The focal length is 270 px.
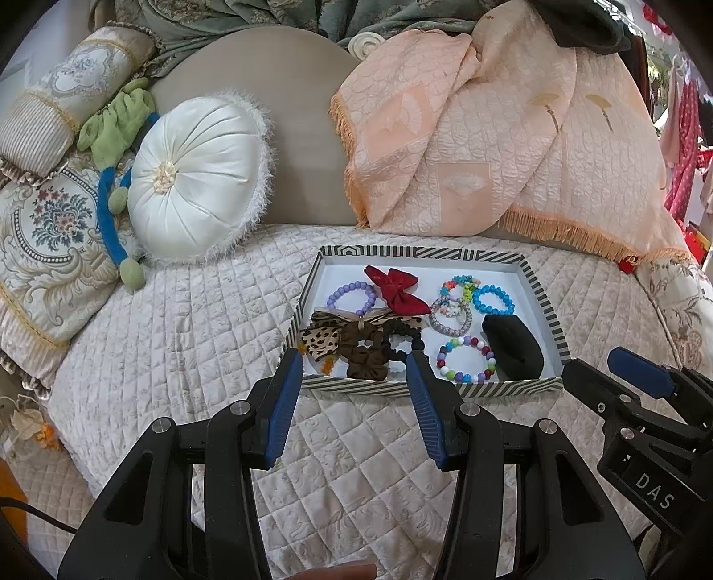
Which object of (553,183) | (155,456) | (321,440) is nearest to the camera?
(155,456)

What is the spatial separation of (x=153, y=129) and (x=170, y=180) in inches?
6.59

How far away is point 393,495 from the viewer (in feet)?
0.623

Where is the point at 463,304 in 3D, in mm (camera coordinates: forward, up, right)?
(343, -16, 146)

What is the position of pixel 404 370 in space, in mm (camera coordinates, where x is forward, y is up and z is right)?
(290, -85, 57)

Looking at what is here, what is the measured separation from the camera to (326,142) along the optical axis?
489mm

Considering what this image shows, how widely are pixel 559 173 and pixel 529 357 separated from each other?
357 mm

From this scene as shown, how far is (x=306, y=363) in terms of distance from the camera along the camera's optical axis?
304 millimetres

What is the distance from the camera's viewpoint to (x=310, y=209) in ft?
1.916

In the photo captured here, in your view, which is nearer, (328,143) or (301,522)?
(301,522)

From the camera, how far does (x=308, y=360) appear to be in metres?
0.307

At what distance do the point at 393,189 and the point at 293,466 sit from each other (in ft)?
1.463

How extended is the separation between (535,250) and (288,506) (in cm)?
55.7

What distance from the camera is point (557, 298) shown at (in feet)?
1.142

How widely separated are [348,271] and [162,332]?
1.029 ft

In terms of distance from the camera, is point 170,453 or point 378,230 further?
point 378,230

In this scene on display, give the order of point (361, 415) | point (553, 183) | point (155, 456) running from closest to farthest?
point (155, 456)
point (361, 415)
point (553, 183)

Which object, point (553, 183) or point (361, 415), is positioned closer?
point (361, 415)

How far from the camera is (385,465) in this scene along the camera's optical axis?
214mm

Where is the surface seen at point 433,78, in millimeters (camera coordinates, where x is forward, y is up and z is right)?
(363, 378, 143)

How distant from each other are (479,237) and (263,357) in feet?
1.430

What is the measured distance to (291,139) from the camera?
497mm

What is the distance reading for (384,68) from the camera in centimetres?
39.1
